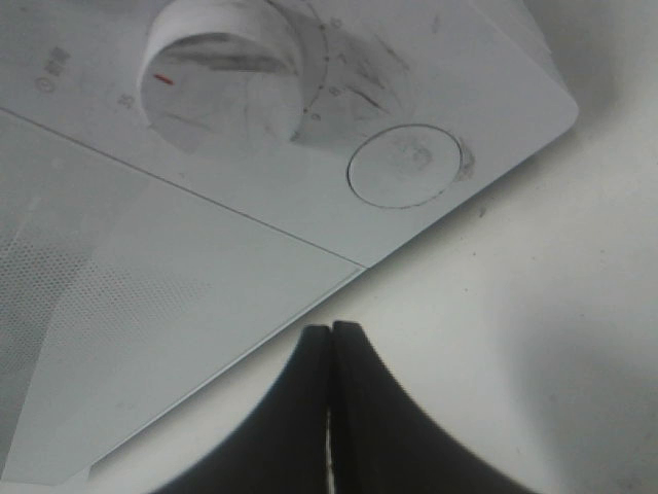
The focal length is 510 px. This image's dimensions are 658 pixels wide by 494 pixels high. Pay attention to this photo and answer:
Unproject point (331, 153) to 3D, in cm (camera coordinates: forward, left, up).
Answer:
(15.4, -0.1, 2.2)

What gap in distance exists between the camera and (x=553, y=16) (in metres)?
0.209

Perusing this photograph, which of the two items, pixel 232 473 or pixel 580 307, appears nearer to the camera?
pixel 232 473

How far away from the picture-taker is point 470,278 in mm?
187

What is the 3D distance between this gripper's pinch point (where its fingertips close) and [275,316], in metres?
0.109

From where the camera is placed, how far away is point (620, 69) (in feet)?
0.573

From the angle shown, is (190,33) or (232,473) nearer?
(232,473)

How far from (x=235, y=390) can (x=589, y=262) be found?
0.195 meters

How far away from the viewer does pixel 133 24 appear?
12.0 cm

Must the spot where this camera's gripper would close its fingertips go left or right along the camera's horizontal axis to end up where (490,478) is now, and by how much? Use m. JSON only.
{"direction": "right", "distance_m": 0.019}

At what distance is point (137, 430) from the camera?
31.7 cm

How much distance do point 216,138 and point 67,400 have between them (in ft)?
0.718

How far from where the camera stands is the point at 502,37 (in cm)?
13.3

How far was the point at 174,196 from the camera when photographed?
164mm

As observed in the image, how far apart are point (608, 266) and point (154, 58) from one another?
133 millimetres

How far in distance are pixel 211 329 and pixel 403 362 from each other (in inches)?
3.49

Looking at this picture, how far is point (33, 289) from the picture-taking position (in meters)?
0.198

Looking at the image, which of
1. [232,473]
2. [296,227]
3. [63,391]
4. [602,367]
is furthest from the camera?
[63,391]

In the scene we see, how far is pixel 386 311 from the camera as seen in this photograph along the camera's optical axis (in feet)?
0.699

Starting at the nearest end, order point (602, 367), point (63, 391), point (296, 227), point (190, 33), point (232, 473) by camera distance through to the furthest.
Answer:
point (232, 473) < point (190, 33) < point (602, 367) < point (296, 227) < point (63, 391)

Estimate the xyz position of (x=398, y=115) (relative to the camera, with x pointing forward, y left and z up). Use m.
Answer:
(0.146, -0.020, 0.032)

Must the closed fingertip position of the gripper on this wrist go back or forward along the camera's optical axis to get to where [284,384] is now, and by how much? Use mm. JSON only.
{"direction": "back", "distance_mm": 33}

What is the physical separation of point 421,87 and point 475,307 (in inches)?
3.21

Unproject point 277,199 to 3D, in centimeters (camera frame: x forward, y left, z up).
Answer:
(16.8, 1.7, 0.9)

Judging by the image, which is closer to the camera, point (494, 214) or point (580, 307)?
point (580, 307)

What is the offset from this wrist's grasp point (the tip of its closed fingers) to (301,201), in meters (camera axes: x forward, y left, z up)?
(0.049, 0.009, 0.040)

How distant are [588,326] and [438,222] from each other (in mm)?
75
